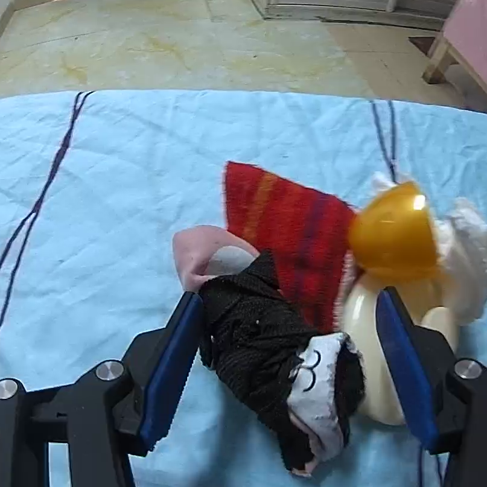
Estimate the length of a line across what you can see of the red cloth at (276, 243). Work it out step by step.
Real size ≈ 5.7 cm
Endpoints: (227, 224), (347, 270)
Apparent size = sqrt((347 - 227)^2 + (270 - 224)^2) = 129 px
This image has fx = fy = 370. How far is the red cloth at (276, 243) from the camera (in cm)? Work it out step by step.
Distance = focal length * real size / apparent size = 370 * 5.7 / 129 = 16.3 cm
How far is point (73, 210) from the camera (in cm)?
17.0
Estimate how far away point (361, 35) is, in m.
1.822
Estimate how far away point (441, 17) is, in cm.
207.3
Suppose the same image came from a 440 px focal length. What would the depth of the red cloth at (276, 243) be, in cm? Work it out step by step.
Distance = focal length * real size / apparent size = 440 * 5.7 / 129 = 19.4 cm
